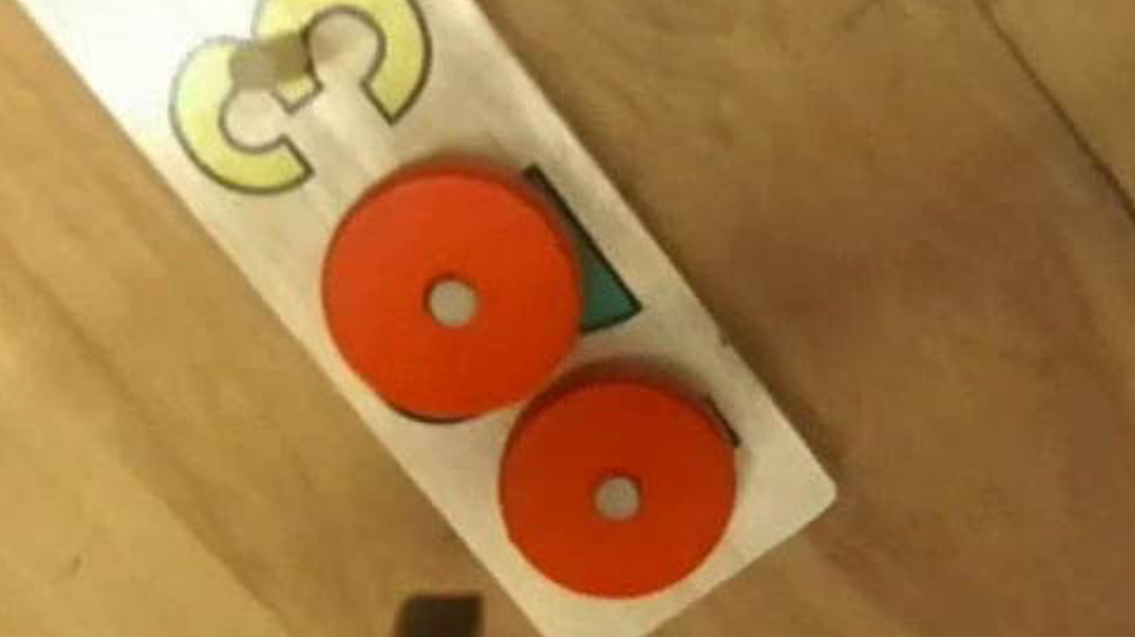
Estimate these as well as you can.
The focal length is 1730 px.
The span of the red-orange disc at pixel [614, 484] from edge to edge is 36 millimeters.
